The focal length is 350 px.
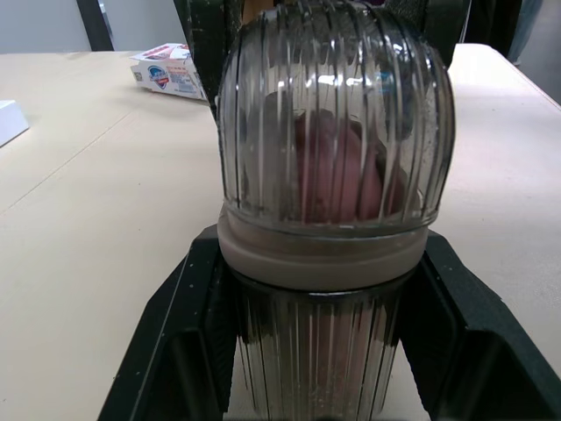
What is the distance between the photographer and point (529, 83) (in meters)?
0.349

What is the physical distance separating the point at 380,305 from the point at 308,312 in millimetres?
14

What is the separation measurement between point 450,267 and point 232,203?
43mm

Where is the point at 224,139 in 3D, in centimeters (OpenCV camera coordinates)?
(-1.0, -1.3, 6.2)

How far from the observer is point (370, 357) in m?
0.074

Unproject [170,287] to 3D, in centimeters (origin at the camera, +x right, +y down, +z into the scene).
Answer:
(-2.0, 1.4, 6.3)

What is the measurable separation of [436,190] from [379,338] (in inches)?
1.29

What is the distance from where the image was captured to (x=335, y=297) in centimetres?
6.1

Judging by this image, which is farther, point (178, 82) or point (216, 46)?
point (178, 82)

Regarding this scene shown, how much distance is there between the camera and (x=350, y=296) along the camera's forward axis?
0.061 meters

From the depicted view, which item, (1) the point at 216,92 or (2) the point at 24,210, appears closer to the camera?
(1) the point at 216,92

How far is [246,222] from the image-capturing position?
0.198 feet

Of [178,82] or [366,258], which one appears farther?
[178,82]

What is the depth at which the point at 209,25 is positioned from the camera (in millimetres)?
69

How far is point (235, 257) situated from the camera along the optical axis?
6.4 centimetres

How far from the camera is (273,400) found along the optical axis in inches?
3.14

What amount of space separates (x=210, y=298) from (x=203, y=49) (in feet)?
0.164

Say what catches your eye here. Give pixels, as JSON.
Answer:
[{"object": "ribbed lid", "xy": [332, 106]}, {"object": "beige band", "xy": [325, 253]}]
